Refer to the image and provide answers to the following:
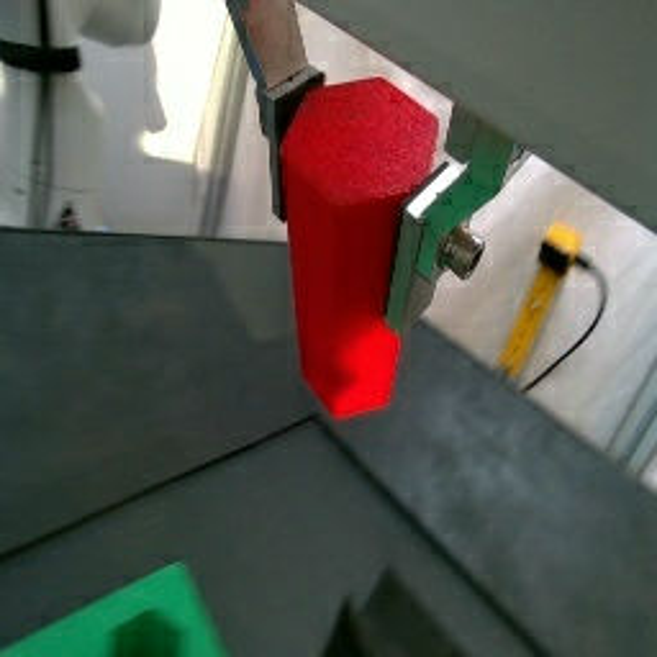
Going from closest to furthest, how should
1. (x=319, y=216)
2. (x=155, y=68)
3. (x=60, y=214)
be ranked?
(x=319, y=216) → (x=60, y=214) → (x=155, y=68)

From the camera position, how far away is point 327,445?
589mm

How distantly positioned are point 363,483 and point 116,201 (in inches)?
27.45

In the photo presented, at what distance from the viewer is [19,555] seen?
12.91 inches

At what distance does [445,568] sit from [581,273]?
0.380 m

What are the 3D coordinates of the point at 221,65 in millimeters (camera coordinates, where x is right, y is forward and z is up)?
(-226, 916, 458)

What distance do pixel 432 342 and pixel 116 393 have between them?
1.436 ft

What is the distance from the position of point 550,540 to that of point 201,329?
0.463 metres

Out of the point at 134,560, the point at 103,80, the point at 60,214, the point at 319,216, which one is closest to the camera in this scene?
the point at 319,216

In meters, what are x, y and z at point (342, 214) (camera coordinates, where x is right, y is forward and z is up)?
(0.006, 0.113, 0.025)

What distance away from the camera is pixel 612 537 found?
470 mm

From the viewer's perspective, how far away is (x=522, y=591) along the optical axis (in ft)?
1.527

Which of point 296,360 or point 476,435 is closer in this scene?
point 476,435

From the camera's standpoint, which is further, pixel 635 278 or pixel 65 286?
pixel 635 278

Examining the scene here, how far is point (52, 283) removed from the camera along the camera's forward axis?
37.2 centimetres

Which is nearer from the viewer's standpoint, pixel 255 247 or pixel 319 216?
pixel 319 216

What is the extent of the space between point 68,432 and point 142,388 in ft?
0.250

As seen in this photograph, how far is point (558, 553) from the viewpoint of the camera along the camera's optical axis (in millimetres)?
474

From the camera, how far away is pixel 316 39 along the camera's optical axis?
0.857m

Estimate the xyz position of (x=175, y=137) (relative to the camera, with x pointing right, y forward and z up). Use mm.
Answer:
(-329, 909, 331)

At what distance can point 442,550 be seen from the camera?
19.79 inches

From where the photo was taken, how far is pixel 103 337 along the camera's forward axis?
0.400m

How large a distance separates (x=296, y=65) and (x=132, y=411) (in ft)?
1.176
